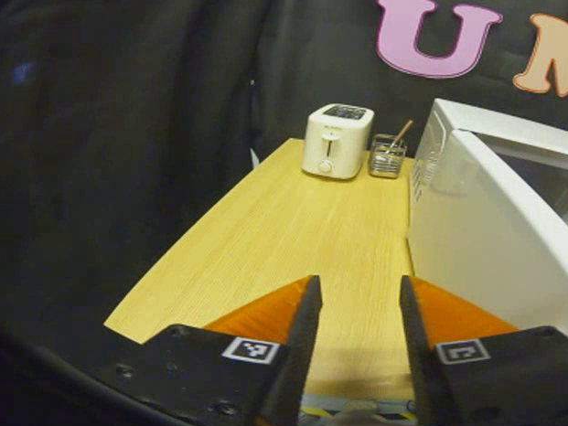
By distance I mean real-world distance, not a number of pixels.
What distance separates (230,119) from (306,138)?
285 millimetres

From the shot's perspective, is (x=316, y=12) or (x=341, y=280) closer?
(x=341, y=280)

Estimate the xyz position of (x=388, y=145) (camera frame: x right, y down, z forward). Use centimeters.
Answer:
(24.3, -17.9, 63.8)

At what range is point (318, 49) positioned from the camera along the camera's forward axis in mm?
632

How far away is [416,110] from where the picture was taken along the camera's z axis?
63.7cm

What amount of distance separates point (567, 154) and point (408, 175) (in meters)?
0.406

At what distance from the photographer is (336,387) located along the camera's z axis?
24.4 centimetres

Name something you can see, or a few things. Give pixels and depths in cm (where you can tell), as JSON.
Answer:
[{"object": "clear holder", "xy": [387, 155]}, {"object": "white toaster", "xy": [337, 140], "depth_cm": 54.5}]

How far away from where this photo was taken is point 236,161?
843mm

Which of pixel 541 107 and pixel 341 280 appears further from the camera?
pixel 541 107

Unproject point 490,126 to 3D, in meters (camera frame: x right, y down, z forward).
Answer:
(0.293, -0.137, 0.325)

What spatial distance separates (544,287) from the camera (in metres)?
0.115

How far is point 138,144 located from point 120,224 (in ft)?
0.587

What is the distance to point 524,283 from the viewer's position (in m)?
0.134

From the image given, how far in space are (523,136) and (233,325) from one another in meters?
0.436

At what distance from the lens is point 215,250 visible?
16.26 inches

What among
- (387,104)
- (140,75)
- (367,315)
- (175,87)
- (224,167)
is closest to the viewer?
(367,315)

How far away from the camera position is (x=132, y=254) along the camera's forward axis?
582 mm
